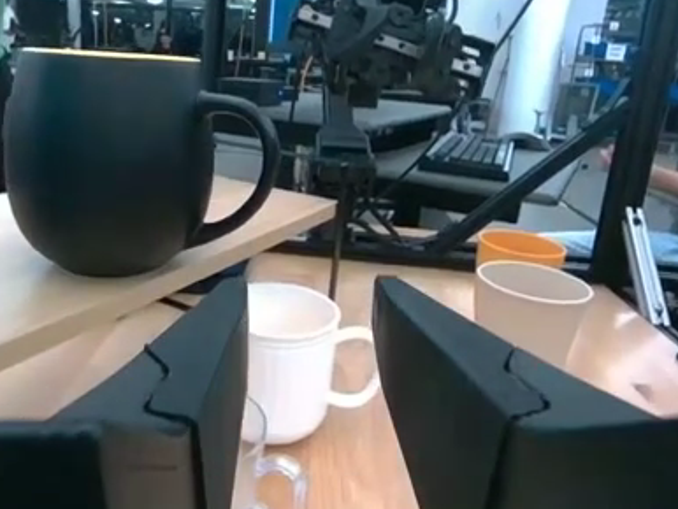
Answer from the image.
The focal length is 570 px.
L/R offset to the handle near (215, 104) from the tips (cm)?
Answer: left: 3.2 centimeters
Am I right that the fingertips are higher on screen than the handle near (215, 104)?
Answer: no
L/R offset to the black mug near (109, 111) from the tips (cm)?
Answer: left: 7.5 centimeters
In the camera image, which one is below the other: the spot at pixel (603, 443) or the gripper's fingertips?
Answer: the spot at pixel (603, 443)
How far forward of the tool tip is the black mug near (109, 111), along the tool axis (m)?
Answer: 0.145 meters
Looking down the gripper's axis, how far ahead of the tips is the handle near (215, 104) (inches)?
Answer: 6.9 inches
